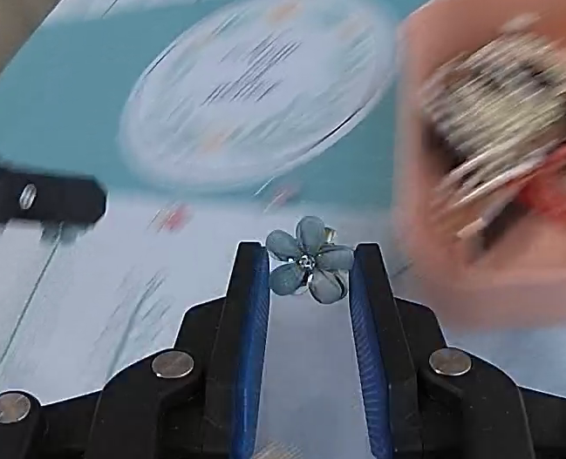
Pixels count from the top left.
Q1. Please tell me whether pixel (424, 147) or pixel (230, 115) is farther from the camera.
A1. pixel (230, 115)

Q2. Let me know the depth of pixel (143, 71). I need it in cm.
A2. 40.9 centimeters

Q3. Is the gap between the camera and pixel (397, 64) smaller than 53 centimeters? Write 1 for yes and 0 for no.
A3. 1

Q4. What depth does the camera see pixel (117, 350) at? I need it in cm.
A4. 26.1 centimeters

Q5. What is the depth value of pixel (47, 412)? I need it in cm.
A5. 7.9 centimeters

Q6. How far is pixel (185, 263) from where the picture was taken? I need it in cm.
A6. 28.1 centimeters

